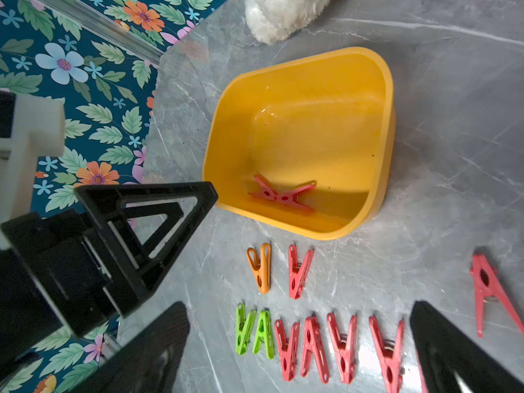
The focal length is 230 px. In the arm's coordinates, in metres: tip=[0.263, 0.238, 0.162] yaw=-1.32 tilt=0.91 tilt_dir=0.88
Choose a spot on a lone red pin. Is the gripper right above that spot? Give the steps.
Lone red pin: pixel (490, 292)
Spot straight below the gripper: (393, 275)
Gap right in the picture ≈ 0.069 m
Gap up in the picture ≈ -0.004 m
Picture right, in the arm's axes = (cos(yaw), sin(yaw)) = (cos(-1.32), sin(-1.32)) = (0.248, -0.969)
Picture up, in the arm's axes = (-sin(yaw), cos(yaw)) = (0.969, 0.248)
Move = gap right × picture right + gap up × picture up = 0.069 × (0.248, -0.969) + (-0.004) × (0.969, 0.248) = (0.013, -0.068) m
Target = tip + move = (0.263, 0.238) + (0.013, -0.068) = (0.276, 0.170) m
Length of the move = √(0.013² + (-0.068)²) = 0.069 m
Lined up (within 0.02 m)? 0.069 ≥ 0.02, so no
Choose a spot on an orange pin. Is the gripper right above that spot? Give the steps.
Orange pin: pixel (260, 267)
Spot straight below the gripper: (393, 275)
Gap right in the picture ≈ -0.156 m
Gap up in the picture ≈ -0.002 m
Picture right, in the arm's axes = (cos(yaw), sin(yaw)) = (cos(-1.32), sin(-1.32)) = (0.248, -0.969)
Picture up, in the arm's axes = (-sin(yaw), cos(yaw)) = (0.969, 0.248)
Move = gap right × picture right + gap up × picture up = -0.156 × (0.248, -0.969) + (-0.002) × (0.969, 0.248) = (-0.041, 0.151) m
Target = tip + move = (0.263, 0.238) + (-0.041, 0.151) = (0.222, 0.389) m
Length of the move = √((-0.041)² + 0.151²) = 0.156 m
Lined up (within 0.02 m)? 0.156 ≥ 0.02, so no
